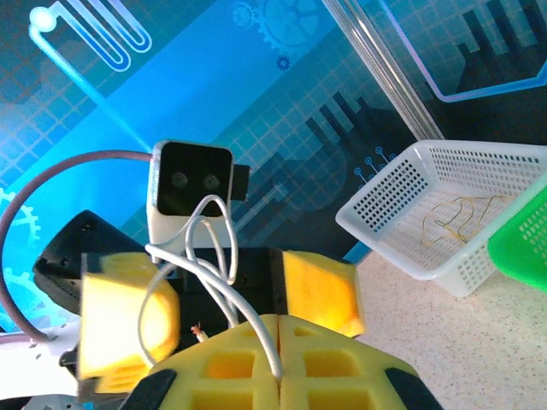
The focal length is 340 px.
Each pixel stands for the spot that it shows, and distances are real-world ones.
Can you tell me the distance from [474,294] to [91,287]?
534 mm

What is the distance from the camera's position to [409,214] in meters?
0.732

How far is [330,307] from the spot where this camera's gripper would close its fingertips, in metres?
0.059

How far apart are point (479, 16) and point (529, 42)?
0.272ft

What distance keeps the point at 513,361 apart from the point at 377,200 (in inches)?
16.15

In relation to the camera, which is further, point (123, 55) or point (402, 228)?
point (402, 228)

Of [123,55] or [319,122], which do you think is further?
[319,122]

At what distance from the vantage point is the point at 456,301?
504 mm

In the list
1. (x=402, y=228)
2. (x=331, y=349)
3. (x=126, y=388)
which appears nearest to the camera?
(x=331, y=349)

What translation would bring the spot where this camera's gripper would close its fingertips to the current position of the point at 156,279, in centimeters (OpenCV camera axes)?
(-4.1, -1.0, 2.0)

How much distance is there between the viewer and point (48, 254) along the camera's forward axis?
0.214m

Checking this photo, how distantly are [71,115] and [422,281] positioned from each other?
27.69 inches

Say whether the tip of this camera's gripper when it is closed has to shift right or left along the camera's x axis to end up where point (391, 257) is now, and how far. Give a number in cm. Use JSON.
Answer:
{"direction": "right", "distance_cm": 18.0}

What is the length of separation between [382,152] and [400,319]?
0.406 meters

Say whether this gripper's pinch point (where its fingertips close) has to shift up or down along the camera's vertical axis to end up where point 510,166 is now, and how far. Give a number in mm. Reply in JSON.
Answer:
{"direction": "up", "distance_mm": 101}

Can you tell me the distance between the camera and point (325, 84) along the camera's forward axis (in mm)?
735

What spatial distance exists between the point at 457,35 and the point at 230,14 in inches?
16.63

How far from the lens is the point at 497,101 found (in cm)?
60.8

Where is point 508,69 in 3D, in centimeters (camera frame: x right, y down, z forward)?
(38.5, -22.9, 54.4)

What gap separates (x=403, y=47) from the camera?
684mm

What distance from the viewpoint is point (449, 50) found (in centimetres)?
60.8

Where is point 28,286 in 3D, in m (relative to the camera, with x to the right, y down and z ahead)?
(-0.481, 0.153, 0.646)

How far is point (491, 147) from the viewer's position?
0.547m

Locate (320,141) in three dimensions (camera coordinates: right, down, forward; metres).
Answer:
(0.102, -0.151, 0.753)

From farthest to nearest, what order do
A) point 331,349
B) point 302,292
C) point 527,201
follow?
point 527,201, point 302,292, point 331,349

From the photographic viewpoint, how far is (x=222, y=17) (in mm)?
657

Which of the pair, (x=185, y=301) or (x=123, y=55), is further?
(x=123, y=55)
